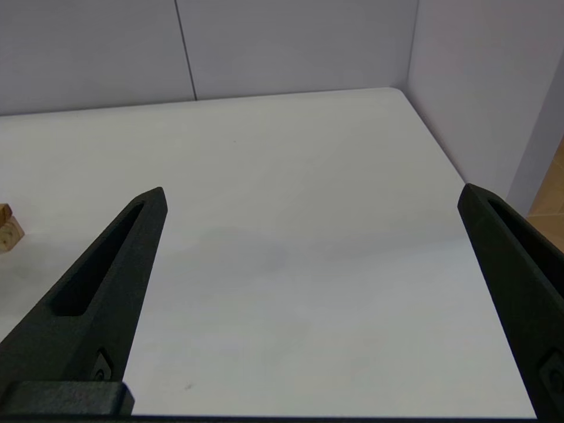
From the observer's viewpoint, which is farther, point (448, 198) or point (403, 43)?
point (403, 43)

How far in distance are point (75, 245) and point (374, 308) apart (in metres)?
0.316

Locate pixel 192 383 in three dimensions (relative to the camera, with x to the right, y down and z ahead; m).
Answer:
(-0.065, 0.125, 0.272)

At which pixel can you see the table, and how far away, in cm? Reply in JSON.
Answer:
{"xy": [281, 146], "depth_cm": 55.1}

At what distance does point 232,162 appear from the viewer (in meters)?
0.524

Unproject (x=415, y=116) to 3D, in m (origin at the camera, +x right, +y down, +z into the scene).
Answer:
(0.207, -0.149, 0.595)

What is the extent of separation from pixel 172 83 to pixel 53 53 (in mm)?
204

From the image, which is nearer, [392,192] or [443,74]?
[392,192]

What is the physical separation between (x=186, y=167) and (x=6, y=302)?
0.852ft

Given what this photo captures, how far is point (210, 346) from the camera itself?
296 millimetres

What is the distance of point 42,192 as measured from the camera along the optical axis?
19.47 inches

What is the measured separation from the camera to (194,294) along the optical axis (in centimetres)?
33.9

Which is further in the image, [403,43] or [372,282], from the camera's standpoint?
[403,43]

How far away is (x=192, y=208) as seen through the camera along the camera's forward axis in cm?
44.5

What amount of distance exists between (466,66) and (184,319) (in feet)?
1.372

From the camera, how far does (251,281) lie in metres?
0.348

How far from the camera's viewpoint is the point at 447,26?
496mm

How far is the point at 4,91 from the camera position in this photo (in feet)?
2.255
